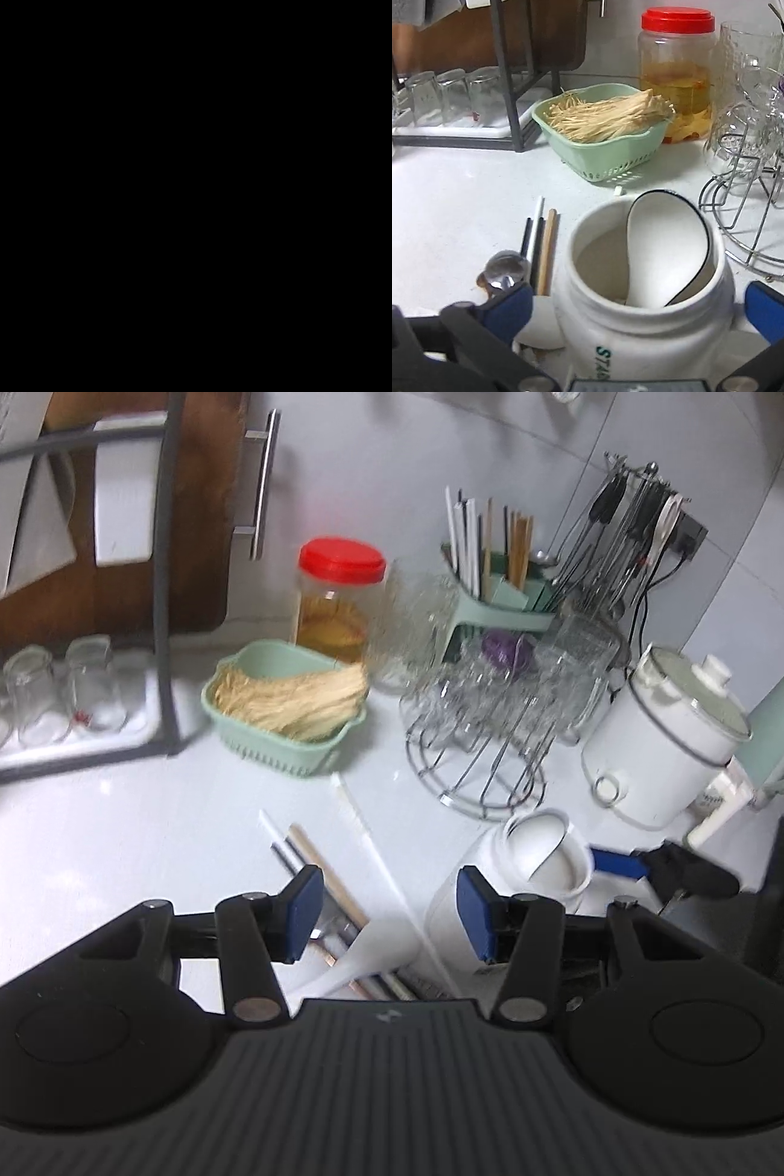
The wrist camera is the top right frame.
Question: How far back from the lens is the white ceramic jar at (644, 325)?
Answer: 4.6 inches

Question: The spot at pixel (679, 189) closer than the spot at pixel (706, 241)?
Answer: no

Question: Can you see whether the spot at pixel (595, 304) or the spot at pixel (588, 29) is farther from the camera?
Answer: the spot at pixel (588, 29)

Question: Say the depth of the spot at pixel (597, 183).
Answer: 15.1 inches

